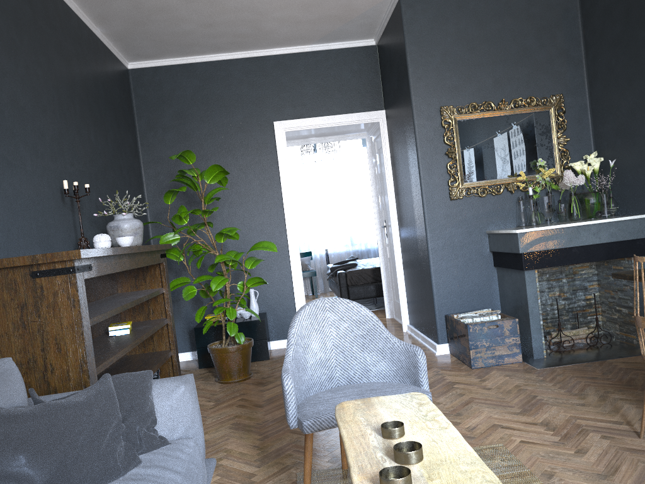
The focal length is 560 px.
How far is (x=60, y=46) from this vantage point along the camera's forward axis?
375cm

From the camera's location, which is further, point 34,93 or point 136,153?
point 136,153

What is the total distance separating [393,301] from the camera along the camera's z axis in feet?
21.7

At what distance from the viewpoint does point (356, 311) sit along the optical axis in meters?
2.62

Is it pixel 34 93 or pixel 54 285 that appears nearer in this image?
pixel 54 285

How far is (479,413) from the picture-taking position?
125 inches

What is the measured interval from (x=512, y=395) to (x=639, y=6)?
2.85 m

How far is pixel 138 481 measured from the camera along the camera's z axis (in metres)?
1.76

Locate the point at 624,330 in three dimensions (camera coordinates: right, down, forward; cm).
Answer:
(237, 62, 438)

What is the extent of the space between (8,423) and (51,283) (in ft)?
3.04

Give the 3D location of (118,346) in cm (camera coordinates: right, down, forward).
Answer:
(-116, 54, 317)

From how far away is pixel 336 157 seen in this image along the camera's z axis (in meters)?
10.2

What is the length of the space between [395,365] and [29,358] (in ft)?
5.26

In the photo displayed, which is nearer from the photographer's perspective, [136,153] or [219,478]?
[219,478]

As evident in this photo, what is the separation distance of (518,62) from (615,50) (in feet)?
2.35

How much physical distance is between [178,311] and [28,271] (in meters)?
3.26

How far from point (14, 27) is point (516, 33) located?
3694mm

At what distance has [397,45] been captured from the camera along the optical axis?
4839mm

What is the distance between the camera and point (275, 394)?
13.2 feet

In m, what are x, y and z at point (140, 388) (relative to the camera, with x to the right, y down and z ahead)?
(-0.68, 0.51, 2.09)

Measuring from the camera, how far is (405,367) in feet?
8.19

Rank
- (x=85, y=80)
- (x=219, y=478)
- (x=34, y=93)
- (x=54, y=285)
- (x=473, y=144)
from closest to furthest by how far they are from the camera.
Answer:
(x=54, y=285), (x=219, y=478), (x=34, y=93), (x=85, y=80), (x=473, y=144)

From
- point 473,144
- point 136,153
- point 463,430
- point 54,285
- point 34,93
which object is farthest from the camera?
point 136,153
